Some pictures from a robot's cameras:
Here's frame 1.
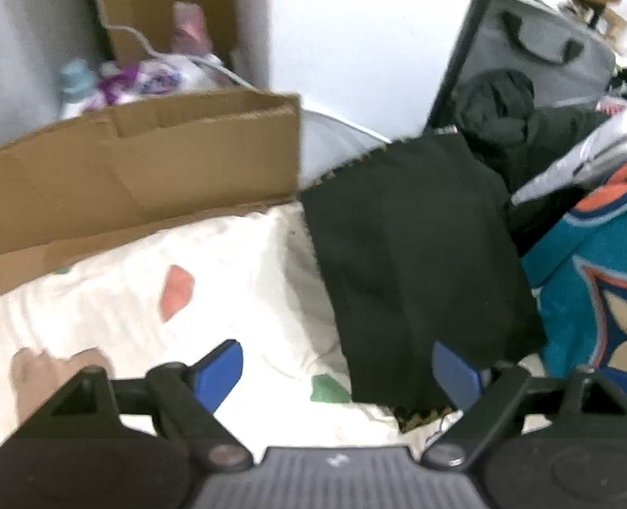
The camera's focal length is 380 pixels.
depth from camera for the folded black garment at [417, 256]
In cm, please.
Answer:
Close to 36.4 centimetres.
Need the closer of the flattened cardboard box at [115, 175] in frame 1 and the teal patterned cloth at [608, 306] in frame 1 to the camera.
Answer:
Looks like the teal patterned cloth.
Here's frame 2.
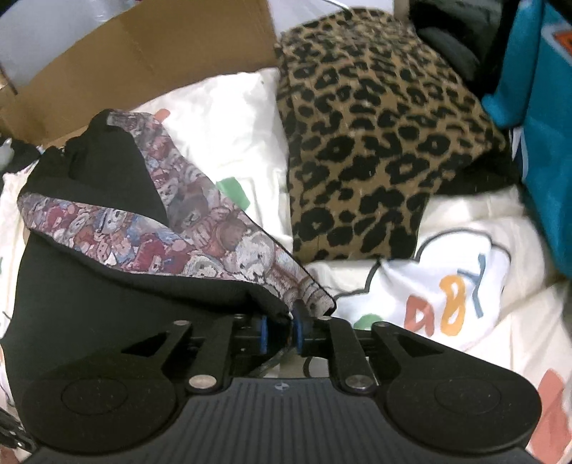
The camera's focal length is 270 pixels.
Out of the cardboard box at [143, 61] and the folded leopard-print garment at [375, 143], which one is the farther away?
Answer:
It would be the cardboard box.
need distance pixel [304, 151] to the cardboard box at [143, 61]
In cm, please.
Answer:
Just about 41.6 centimetres.
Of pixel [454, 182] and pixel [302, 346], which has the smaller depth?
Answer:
Pixel [302, 346].
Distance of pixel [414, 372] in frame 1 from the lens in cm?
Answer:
Somewhere near 33.0 centimetres.
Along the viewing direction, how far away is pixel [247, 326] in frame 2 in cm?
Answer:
That's 9.5 centimetres.
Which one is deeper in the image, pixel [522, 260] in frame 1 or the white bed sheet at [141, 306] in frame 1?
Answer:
Farther: the white bed sheet at [141, 306] in frame 1
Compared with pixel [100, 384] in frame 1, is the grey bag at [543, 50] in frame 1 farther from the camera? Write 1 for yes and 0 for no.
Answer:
1
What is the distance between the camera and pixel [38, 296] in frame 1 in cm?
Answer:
Maybe 41.9 centimetres.
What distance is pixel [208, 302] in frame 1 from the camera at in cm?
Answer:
About 43.6 centimetres.
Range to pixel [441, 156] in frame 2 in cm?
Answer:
17.1 centimetres from the camera.
